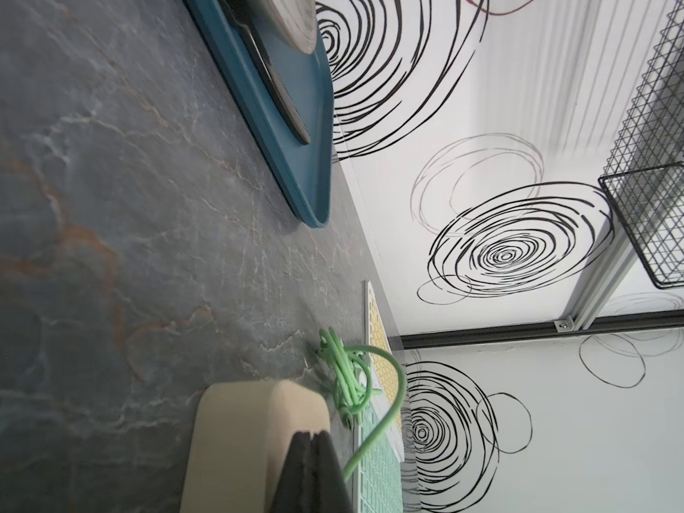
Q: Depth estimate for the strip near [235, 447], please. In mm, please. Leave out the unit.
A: 88
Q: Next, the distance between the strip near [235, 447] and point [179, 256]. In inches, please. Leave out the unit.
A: 2.3
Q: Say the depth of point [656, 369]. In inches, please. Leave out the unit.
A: 31.5
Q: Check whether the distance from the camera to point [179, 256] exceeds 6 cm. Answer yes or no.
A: yes
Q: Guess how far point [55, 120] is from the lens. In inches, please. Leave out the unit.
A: 2.8
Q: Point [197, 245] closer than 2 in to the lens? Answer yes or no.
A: no
